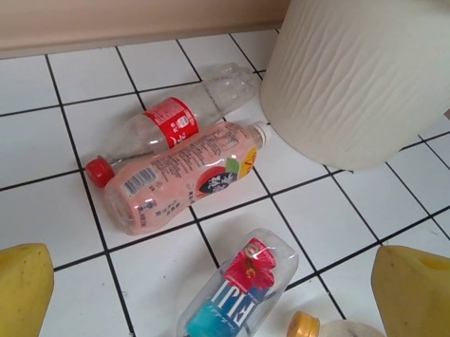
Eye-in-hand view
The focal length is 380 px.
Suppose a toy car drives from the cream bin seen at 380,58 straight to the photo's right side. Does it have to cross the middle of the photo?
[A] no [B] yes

[A]

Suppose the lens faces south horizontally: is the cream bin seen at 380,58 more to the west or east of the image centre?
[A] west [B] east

[A]

